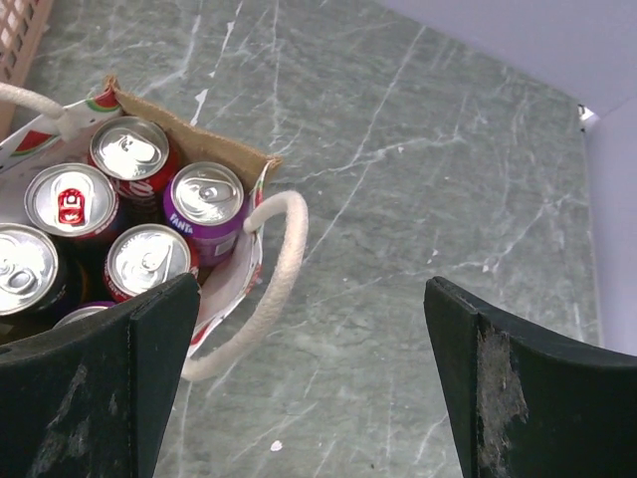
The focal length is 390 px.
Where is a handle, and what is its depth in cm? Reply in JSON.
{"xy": [286, 276], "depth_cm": 16.2}
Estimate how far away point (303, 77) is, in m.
0.517
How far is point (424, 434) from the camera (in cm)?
41.7
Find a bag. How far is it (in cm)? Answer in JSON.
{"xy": [56, 138], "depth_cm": 27.7}
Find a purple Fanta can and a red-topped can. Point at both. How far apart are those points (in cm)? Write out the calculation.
Purple Fanta can: at (204, 208), depth ≈ 29.8 cm
Red-topped can: at (131, 149), depth ≈ 29.2 cm
Gap in the image plane ≈ 6.9 cm
Depth gap = 29.8 − 29.2 = 0.6 cm
Total distance = √(gap in the image plane² + depth gap²) = √(6.9² + 0.6²) = 6.9 cm
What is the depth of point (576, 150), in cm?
66.2
